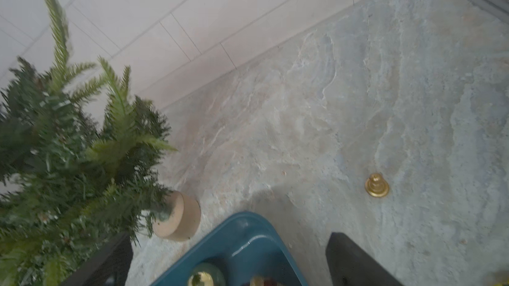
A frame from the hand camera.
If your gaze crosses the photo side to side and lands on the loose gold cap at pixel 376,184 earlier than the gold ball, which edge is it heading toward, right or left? Left.
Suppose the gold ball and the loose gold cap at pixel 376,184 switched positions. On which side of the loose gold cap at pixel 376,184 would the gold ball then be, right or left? Right.
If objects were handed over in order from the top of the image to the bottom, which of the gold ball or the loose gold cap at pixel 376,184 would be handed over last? The gold ball.
